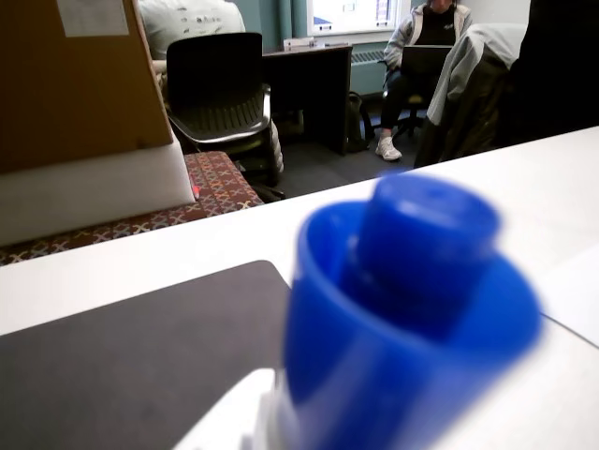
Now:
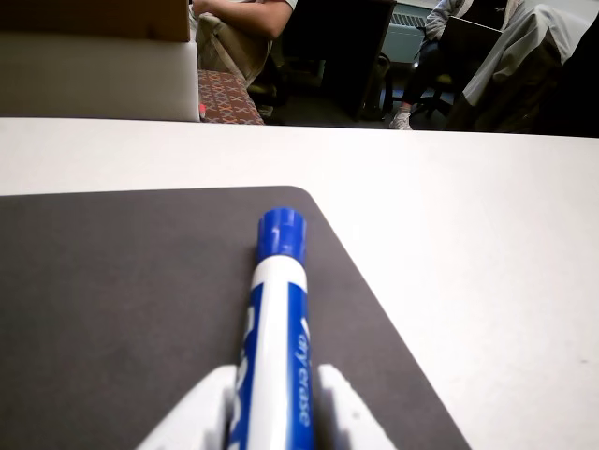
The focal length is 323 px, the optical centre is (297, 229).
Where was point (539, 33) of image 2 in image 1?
[476, 51]
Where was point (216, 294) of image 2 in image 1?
[206, 359]
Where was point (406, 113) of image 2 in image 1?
[388, 138]
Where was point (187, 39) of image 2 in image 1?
[171, 141]
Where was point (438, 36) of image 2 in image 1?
[398, 64]
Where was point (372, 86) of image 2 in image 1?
[350, 122]
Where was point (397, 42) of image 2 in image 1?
[364, 77]
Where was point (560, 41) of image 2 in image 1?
[500, 51]
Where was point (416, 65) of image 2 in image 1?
[385, 93]
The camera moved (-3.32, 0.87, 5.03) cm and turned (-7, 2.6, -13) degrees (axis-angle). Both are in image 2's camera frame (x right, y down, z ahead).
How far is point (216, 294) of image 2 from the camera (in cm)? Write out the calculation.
Match in image 1: (206, 359)
Lens distortion: small
Without the rotation = (206, 359) rotated by (7, -2.6, 13) degrees = (172, 293)
Disparity in x = 172 - 216 = -44 px
Pixels from centre = 172 - 297 = -125 px
Depth = (focal length · move right - pixels from centre · move ahead) / disparity = (323 · (-3.32) - (-125) · 5.03) / (-44) = (-1072.36 - (-628.75)) / (-44) = -443.61 / (-44) = 10.1 cm
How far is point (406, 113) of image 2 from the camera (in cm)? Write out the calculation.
Match in image 1: (388, 138)
Lens distortion: small
Without the rotation = (388, 138) rotated by (7, -2.6, 13) degrees = (399, 118)
Disparity in x = 399 - 406 = -7 px, too small to triangulate
Estimated depth ≈ 219.6 cm
